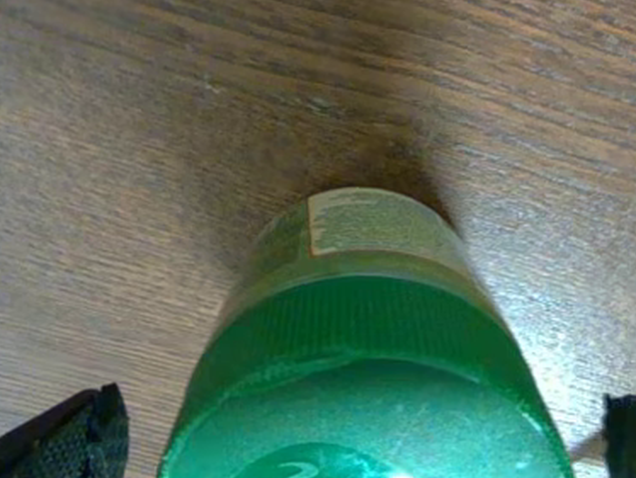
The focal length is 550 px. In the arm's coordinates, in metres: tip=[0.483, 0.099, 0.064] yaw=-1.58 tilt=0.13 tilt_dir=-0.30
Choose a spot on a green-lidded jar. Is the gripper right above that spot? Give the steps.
Green-lidded jar: pixel (363, 404)
Spot straight below the gripper: (352, 425)
Gap right in the image ~ 0.001 m
Gap up in the image ~ 0.017 m
Image right, in the arm's axes = (cos(yaw), sin(yaw)) = (cos(-1.58), sin(-1.58)) = (-0.009, -1.000)
Image up, in the arm's axes = (-sin(yaw), cos(yaw)) = (1.000, -0.009)
Move = gap right * image right + gap up * image up = 0.001 * (-0.009, -1.000) + 0.017 * (1.000, -0.009) = (0.017, -0.001) m
New position = tip + move = (0.483, 0.099) + (0.017, -0.001) = (0.500, 0.098) m
Distance to move = sqrt(0.017**2 + (-0.001)**2) = 0.017 m
Lined up (within 0.02 m)? 0.017 < 0.02, so yes
